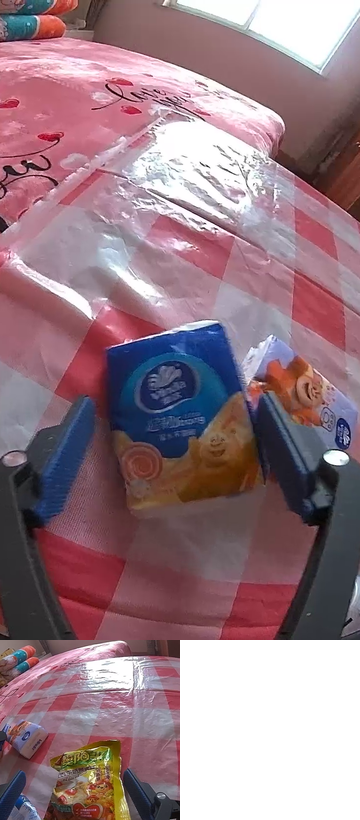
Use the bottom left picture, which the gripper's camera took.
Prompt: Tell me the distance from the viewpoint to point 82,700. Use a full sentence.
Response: Relative to the camera, point 82,700 sits at a depth of 23.0 cm.

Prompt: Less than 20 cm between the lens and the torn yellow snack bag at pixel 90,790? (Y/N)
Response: Y

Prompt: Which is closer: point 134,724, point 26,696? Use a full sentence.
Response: Of point 134,724 and point 26,696, the shallower in depth is point 134,724.

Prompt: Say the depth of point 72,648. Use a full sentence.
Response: The distance from the camera to point 72,648 is 228.9 cm.

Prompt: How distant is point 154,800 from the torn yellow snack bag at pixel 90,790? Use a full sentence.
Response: The distance of the torn yellow snack bag at pixel 90,790 from point 154,800 is about 4.9 cm.

